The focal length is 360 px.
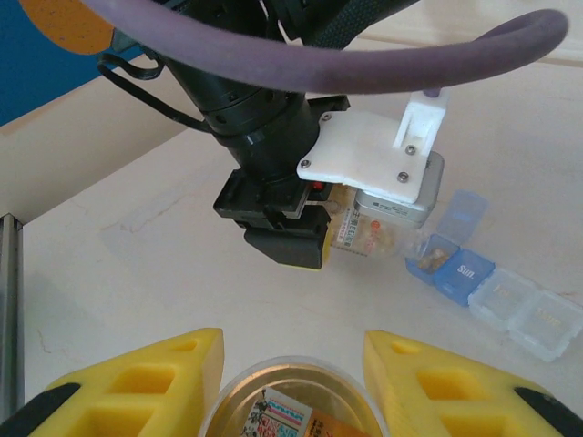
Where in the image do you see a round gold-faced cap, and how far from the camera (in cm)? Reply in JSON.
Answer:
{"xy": [287, 410], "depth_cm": 8.2}

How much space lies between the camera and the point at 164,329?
13.34 inches

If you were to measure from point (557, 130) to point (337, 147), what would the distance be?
1.004 ft

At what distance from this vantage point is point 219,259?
15.14 inches

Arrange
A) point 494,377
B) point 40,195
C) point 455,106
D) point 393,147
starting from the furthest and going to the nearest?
point 40,195 → point 455,106 → point 393,147 → point 494,377

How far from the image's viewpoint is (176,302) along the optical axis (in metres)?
0.359

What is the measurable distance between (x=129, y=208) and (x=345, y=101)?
15.34 inches

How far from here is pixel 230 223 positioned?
1.386 ft

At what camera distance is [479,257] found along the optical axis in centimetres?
26.8

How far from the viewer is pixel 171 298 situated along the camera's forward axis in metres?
0.365

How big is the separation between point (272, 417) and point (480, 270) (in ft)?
0.751

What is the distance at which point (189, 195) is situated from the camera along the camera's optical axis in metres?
0.491

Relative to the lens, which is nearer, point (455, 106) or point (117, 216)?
point (455, 106)

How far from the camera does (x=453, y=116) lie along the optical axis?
0.439 m

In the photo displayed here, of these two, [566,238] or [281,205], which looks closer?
[281,205]

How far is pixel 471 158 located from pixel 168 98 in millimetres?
548

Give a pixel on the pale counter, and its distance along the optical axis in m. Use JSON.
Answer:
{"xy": [137, 273], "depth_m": 0.408}

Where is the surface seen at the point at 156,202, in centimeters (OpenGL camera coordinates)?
(-18.9, 2.2, -50.5)

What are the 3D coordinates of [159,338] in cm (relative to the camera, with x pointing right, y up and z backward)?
(-12.1, -11.2, -33.3)
